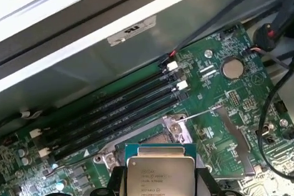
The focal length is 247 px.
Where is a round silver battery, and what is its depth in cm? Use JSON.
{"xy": [232, 69], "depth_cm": 24.3}
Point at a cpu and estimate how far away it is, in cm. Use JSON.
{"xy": [159, 181], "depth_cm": 13.8}
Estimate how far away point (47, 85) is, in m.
0.18
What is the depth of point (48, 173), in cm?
25.6
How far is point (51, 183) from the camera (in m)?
0.26
